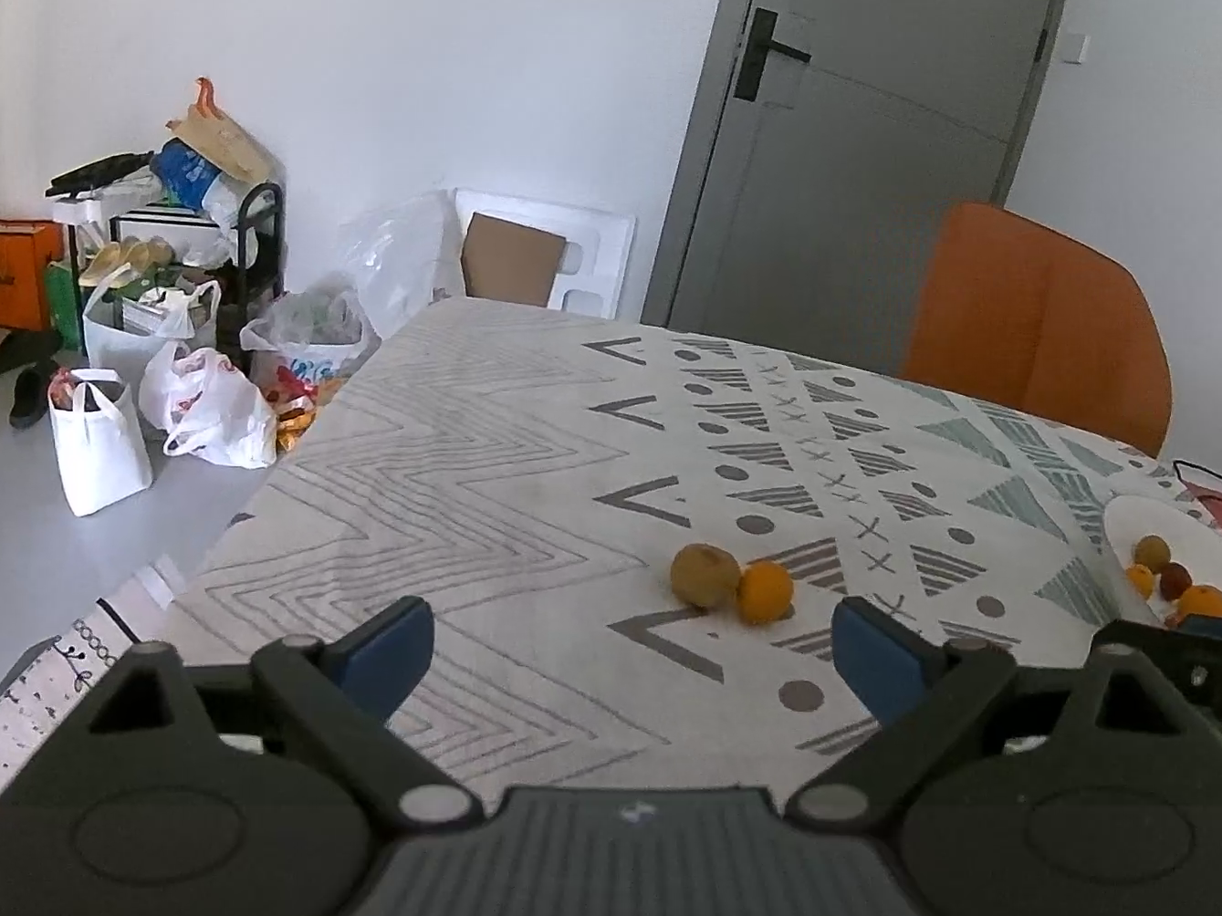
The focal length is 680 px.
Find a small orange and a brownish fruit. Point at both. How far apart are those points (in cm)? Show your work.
Small orange: at (767, 590), depth ≈ 27.0 cm
Brownish fruit: at (705, 577), depth ≈ 26.7 cm
Offset in the image plane ≈ 2.7 cm
Depth offset = 27.0 - 26.7 = 0.3 cm
Distance = √(offset in the image plane² + depth offset²) = √(2.7² + 0.3²) = 2.7 cm
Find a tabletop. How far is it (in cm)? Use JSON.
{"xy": [479, 474], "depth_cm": 31.7}
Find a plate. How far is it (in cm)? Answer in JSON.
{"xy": [1127, 520], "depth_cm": 37.0}
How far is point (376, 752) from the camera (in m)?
0.07
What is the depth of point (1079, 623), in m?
0.31
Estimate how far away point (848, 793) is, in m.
0.06
